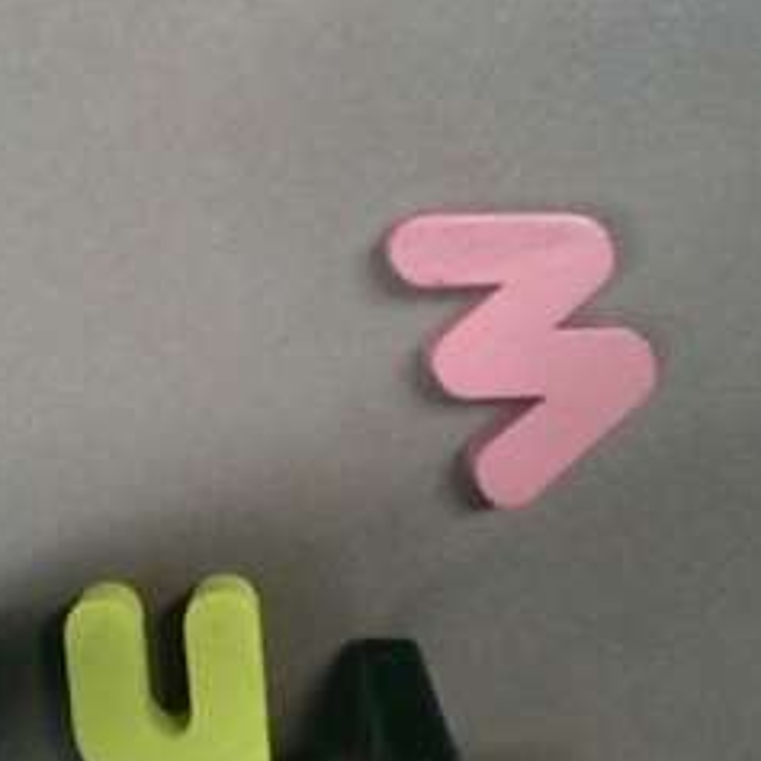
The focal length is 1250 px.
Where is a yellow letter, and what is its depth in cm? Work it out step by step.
Location: (142, 749)
Edge pixels: (74, 729), (269, 715)
Apparent size = sqrt((269 - 74)**2 + (729 - 715)**2) = 196 px
Physical size ~ 2.3 cm
Distance = focal length * physical size / apparent size = 1250 * 2.3 / 196 = 14.7 cm
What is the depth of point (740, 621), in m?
0.152
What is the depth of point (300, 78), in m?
0.149
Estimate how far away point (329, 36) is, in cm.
14.8
